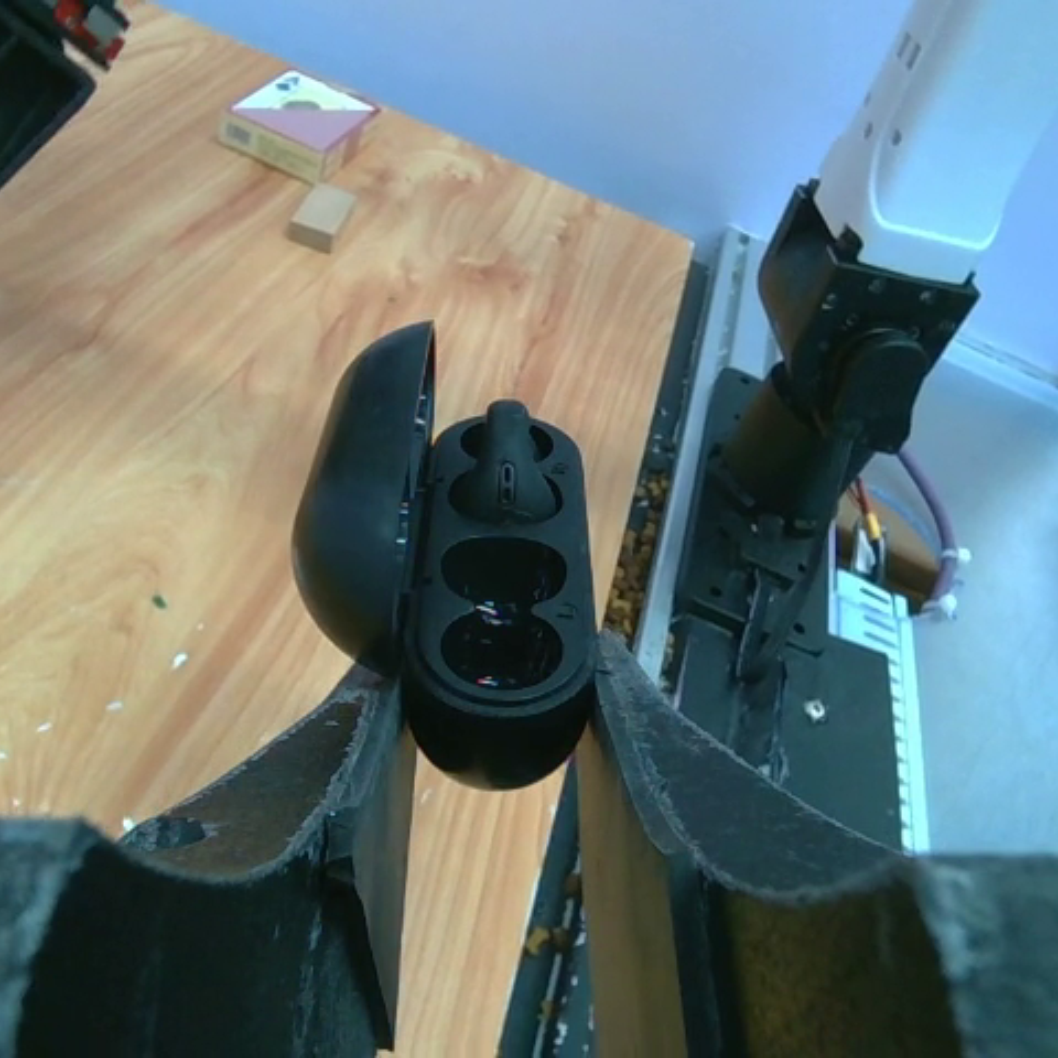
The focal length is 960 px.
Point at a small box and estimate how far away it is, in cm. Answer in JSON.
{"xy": [296, 122], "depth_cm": 56.3}
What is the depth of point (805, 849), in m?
0.071
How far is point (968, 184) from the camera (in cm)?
34.4
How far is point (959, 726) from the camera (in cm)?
41.8
